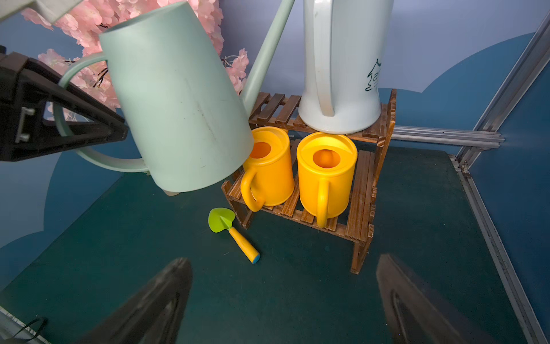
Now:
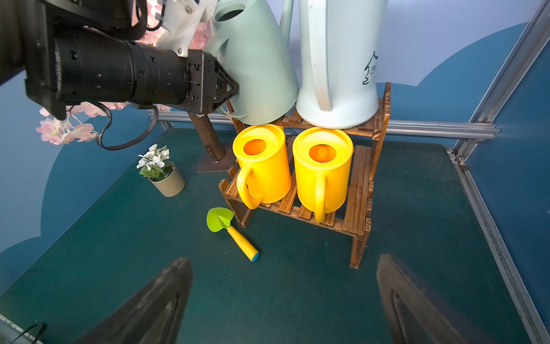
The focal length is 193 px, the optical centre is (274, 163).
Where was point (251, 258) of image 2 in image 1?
[252, 260]
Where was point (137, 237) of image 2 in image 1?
[139, 235]
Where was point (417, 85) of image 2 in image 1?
[422, 92]
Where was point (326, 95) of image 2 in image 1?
[328, 101]
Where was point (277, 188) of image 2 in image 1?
[280, 191]
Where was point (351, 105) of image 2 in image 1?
[353, 110]
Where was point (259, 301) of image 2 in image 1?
[258, 304]
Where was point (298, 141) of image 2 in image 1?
[302, 146]
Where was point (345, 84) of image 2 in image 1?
[350, 90]
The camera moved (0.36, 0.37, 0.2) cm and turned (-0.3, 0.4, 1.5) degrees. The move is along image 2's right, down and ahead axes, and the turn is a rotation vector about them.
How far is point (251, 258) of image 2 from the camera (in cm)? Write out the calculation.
Same point in image 1: (252, 260)
Lens distortion: small, but non-square pixels can throw off triangulation
Depth by eye: about 45.7 cm
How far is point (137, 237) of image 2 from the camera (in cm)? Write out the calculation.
Same point in image 1: (139, 235)
Lens distortion: small
With the camera's turn undone = (139, 235) rotated by (0.3, -0.4, -1.5) degrees = (139, 238)
Disparity in x = 139 - 137 = 2 px, too small to triangulate
Depth by eye: about 56.8 cm
